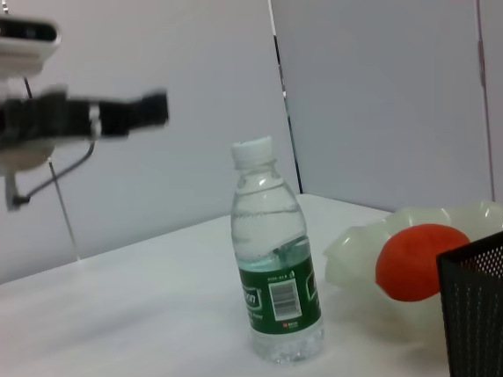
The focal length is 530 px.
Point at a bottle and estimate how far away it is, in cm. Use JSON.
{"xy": [269, 228], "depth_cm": 39.5}
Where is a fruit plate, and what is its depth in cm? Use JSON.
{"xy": [417, 321], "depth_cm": 39.3}
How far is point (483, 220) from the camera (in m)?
0.53
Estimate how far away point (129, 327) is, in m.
0.56
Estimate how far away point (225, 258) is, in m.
0.70
